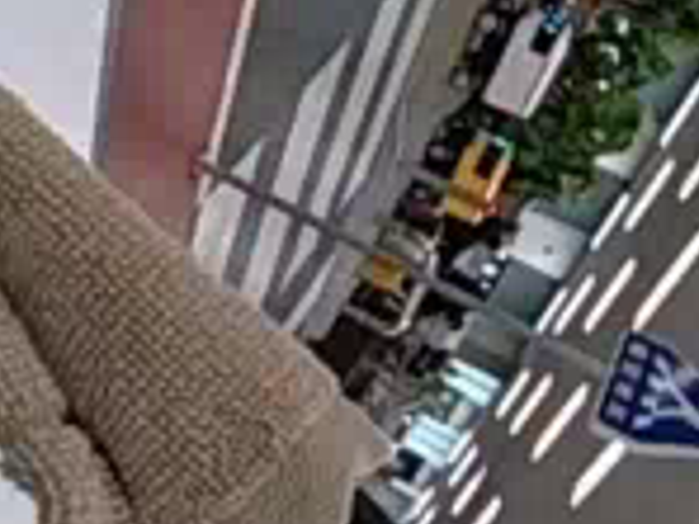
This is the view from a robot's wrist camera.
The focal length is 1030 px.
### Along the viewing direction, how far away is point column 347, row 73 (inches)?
193.1 inches.

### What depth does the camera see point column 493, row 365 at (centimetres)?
The camera is 799.7 centimetres from point column 493, row 365.

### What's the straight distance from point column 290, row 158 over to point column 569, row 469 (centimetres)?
~412.0 centimetres

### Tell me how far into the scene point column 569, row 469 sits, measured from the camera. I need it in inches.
307.2 inches, roughly.

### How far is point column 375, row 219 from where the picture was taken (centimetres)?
Close to 746.9 centimetres.

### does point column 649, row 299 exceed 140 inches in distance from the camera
yep

